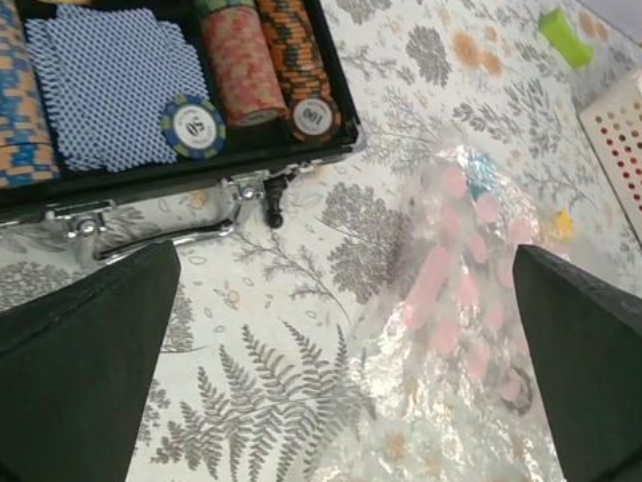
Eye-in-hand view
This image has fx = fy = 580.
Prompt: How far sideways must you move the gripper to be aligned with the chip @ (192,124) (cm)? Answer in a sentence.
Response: My estimate is 9.1cm to the left.

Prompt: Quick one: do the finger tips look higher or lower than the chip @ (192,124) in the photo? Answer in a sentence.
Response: The finger tips are lower in the photo.

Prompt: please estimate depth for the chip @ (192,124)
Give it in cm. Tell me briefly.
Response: Close to 33.7cm.

